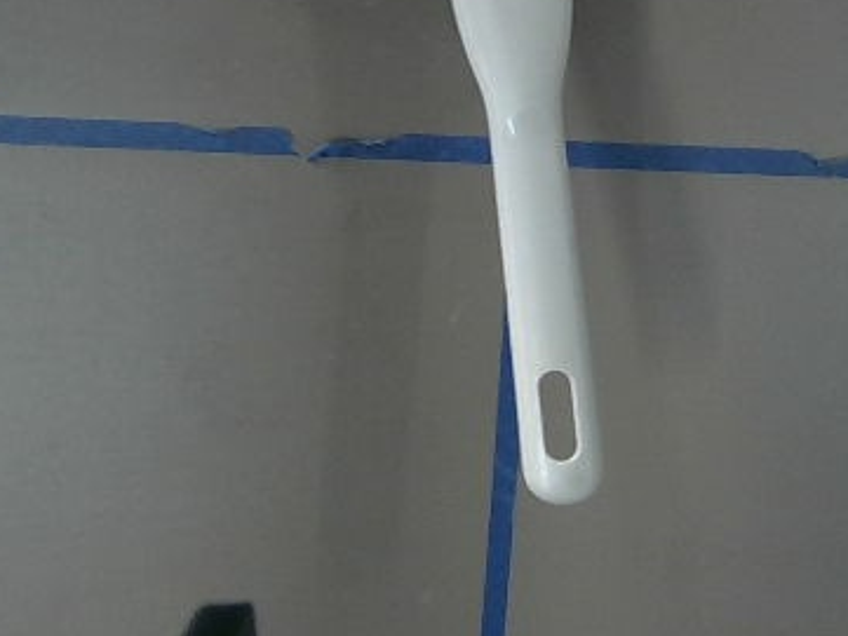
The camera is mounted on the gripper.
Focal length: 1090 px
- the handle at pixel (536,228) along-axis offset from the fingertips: 17.7 centimetres
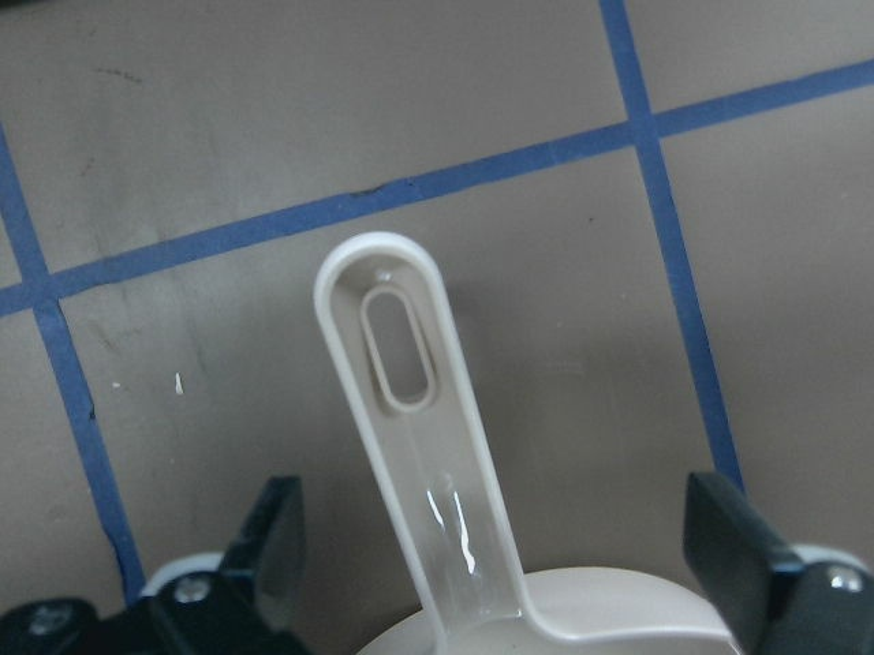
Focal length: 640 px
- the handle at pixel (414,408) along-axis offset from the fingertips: 8.9 centimetres
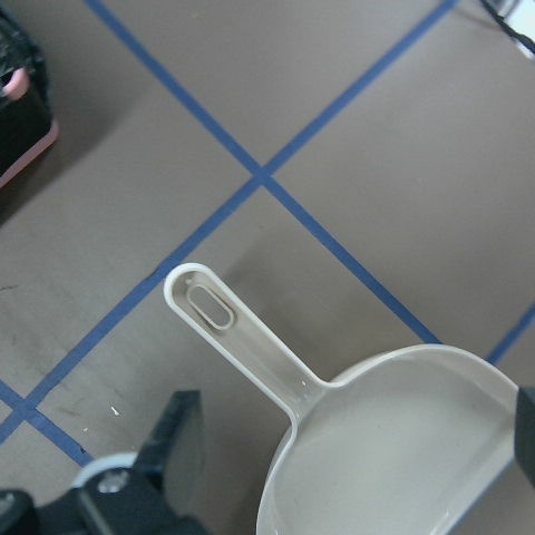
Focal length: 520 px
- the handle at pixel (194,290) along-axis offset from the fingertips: 22.9 centimetres
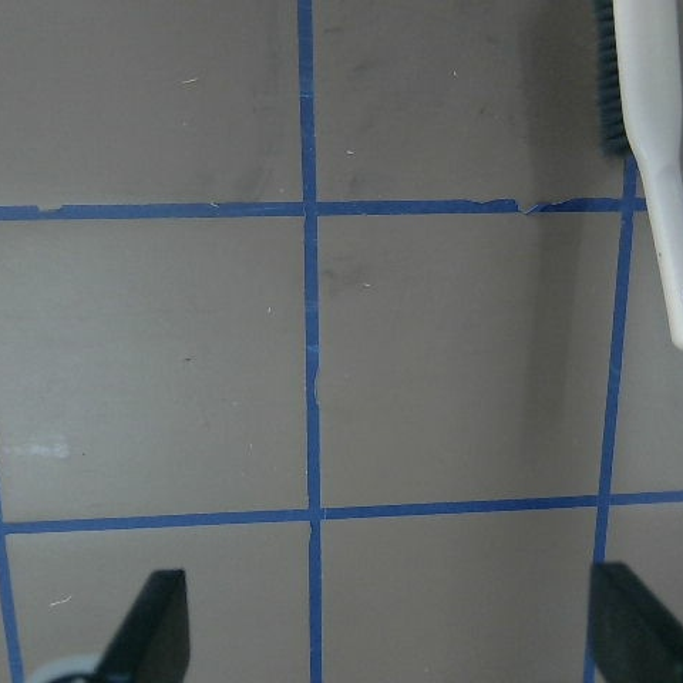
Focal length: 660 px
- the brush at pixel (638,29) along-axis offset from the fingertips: 27.9 centimetres
